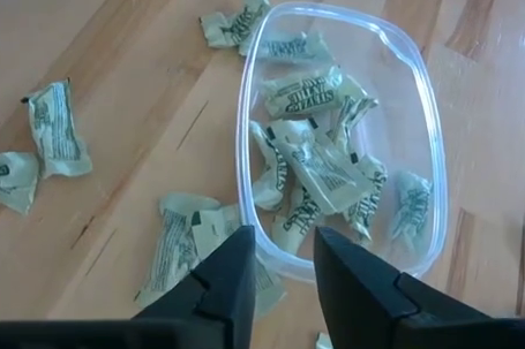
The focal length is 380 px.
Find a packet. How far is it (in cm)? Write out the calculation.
Position in the image: (337, 186)
Endpoints: (278, 120), (352, 204)
Apparent size = sqrt((352 - 278)**2 + (204 - 120)**2) = 112 px
Real size ~ 6.1 cm
Distance from the camera = focal length * real size / apparent size = 380 * 6.1 / 112 = 20.7 cm
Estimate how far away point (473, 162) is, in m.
0.25
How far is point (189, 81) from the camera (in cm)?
22.4
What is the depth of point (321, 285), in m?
0.10
